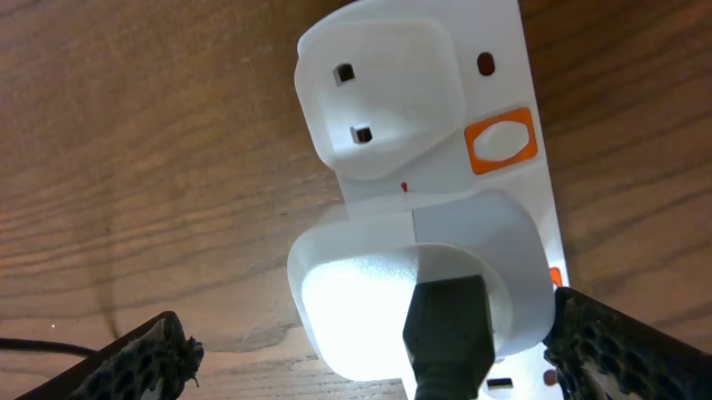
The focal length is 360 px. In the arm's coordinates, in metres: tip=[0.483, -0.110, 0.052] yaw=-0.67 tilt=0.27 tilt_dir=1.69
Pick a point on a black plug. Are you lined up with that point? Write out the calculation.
Black plug: at (446, 331)
Spot straight below the gripper: (354, 323)
Error right in the image ≈ 0.022 m
Error up in the image ≈ 0.016 m (measured in the arm's xy plane; from this camera angle, the point appears below the landing spot)
Image right, in the arm's axes = (cos(yaw), sin(yaw)) = (cos(-0.67), sin(-0.67)) = (0.784, -0.621)
Image up, in the arm's axes = (-sin(yaw), cos(yaw)) = (0.621, 0.784)
Move = error right × image right + error up × image up = 0.022 × (0.784, -0.621) + 0.016 × (0.621, 0.784) = (0.027, -0.001) m
Target = tip + move = (0.483, -0.110) + (0.027, -0.001) = (0.510, -0.111) m
Distance to move = √(0.027² + (-0.001)²) = 0.027 m
Lined up (within 0.02 m)? 0.027 ≥ 0.02, so no
